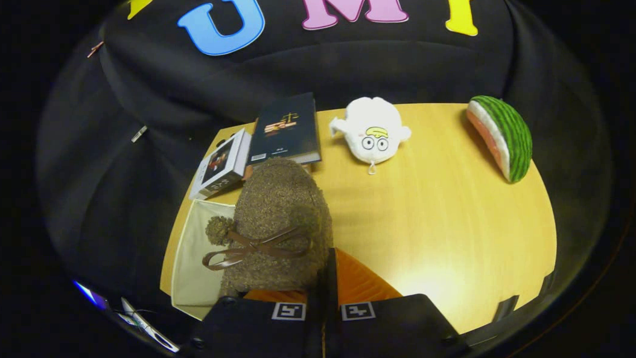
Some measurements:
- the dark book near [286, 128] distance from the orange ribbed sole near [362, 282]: 45 centimetres.
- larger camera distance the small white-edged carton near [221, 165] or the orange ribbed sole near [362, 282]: The small white-edged carton.
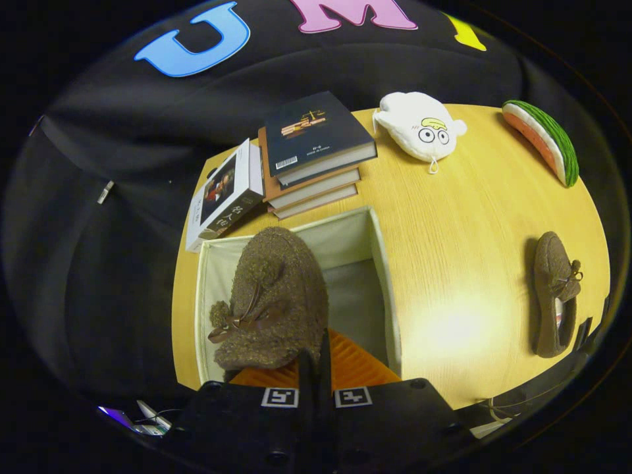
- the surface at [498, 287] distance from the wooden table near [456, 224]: 14 centimetres.
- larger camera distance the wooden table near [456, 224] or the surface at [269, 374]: The wooden table near [456, 224].
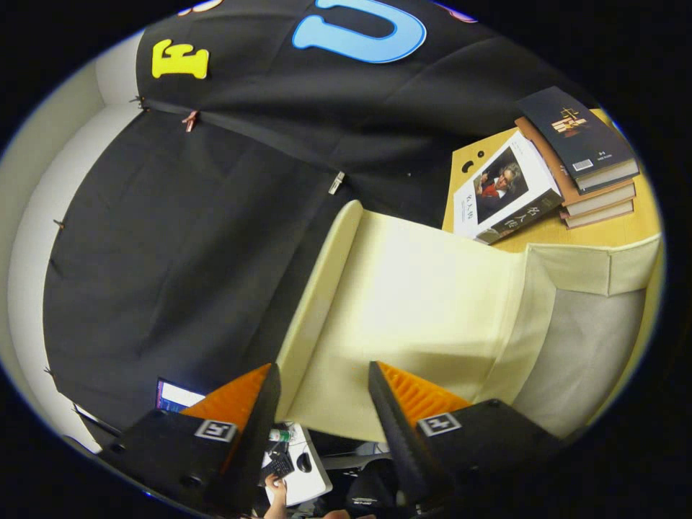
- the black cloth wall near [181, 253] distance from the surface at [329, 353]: 72 centimetres.
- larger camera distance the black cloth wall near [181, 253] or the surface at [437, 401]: The black cloth wall near [181, 253].
